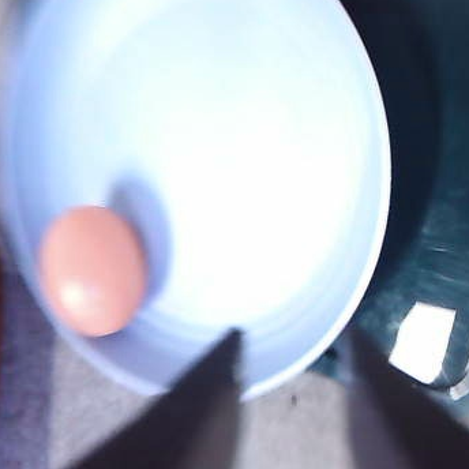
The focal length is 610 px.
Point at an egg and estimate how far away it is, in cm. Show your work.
Location: (93, 256)
Opposite edges: (93, 206), (93, 336)
Apparent size = 336 - 206 = 130 px
Real size: about 5.7 cm
Depth = focal length * real size / apparent size = 610 * 5.7 / 130 = 26.7 cm
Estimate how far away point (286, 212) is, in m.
0.25
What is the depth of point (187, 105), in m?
0.26
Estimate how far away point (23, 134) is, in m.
0.29
